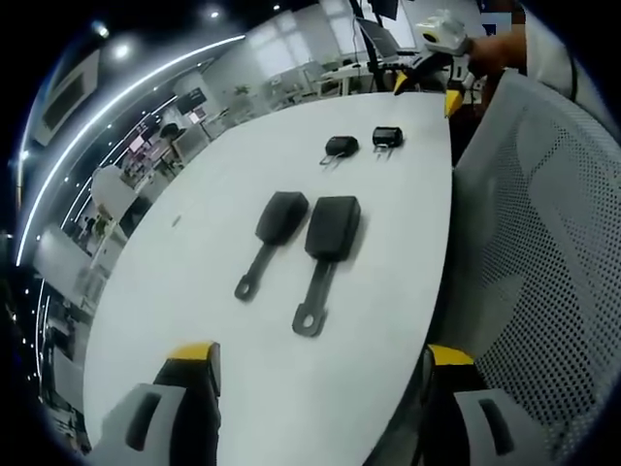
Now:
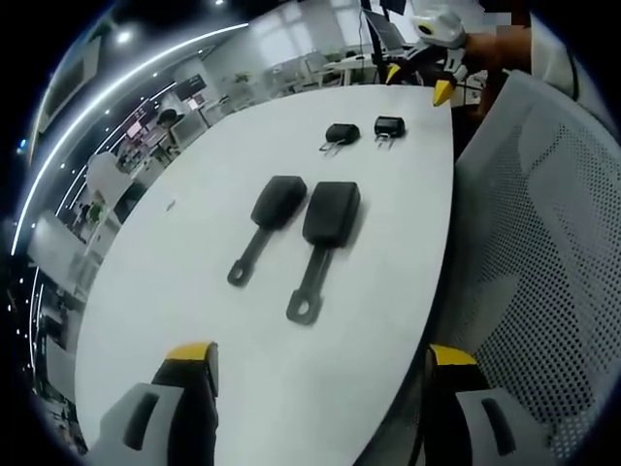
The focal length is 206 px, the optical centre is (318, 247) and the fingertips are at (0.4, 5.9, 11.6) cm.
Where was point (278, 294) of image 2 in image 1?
[284, 308]
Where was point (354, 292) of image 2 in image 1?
[357, 305]
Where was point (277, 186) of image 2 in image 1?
[280, 202]
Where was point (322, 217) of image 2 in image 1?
[324, 233]
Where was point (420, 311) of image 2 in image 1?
[421, 321]
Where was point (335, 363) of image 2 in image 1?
[339, 373]
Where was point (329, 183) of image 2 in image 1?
[329, 198]
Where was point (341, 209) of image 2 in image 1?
[342, 223]
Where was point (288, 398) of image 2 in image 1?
[294, 406]
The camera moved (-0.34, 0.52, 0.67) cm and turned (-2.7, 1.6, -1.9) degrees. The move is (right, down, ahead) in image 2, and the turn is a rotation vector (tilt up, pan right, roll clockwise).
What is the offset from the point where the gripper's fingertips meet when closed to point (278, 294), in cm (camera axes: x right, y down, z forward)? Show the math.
In image 1: (284, 308)
Lens distortion: small
Without the rotation = (284, 308) rotated by (2.7, -1.6, 1.9) degrees = (277, 297)
Disparity in y = 297 − 294 = 3 px, too small to triangulate
Depth by eye ≈ 19.7 cm
Right of the camera ≈ -3.9 cm
Down from the camera ≈ 4.7 cm
Offset = (right, down, depth) − fingertips = (-3.9, 4.7, 19.7) − (0.4, 5.9, 11.6) = (-4.3, -1.2, 8.1) cm
Between the fingers? no
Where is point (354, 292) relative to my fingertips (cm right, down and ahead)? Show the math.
In image 1: (357, 305)
Lens distortion: small
Without the rotation = (357, 305) rotated by (2.7, -1.6, 1.9) degrees = (349, 296)
Disparity in x = 349 − 354 = -5 px, too small to triangulate
Depth by eye ≈ 17.8 cm
Right of the camera = (x − centre x) × depth ÷ focal length = (354 − 318) × 17.8 ÷ 206 = 3.1 cm
Down from the camera = (y − centre y) × depth ÷ focal length = (292 − 247) × 17.8 ÷ 206 = 3.9 cm
Offset = (right, down, depth) − fingertips = (3.1, 3.9, 17.8) − (0.4, 5.9, 11.6) = (2.7, -2.0, 6.2) cm
Between the fingers? no
